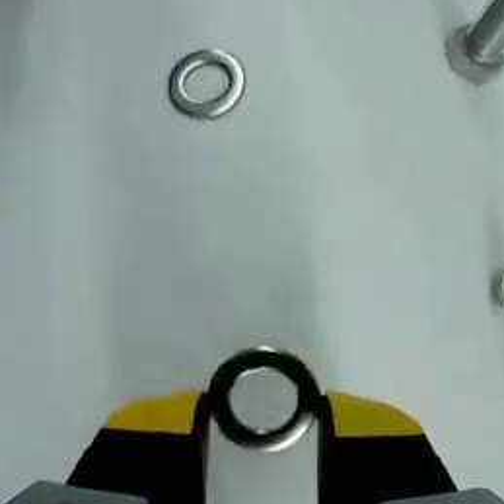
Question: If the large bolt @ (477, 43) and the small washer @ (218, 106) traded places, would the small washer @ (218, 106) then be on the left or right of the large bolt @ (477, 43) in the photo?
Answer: Right.

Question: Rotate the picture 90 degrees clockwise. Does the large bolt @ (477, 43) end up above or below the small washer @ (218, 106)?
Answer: Below.

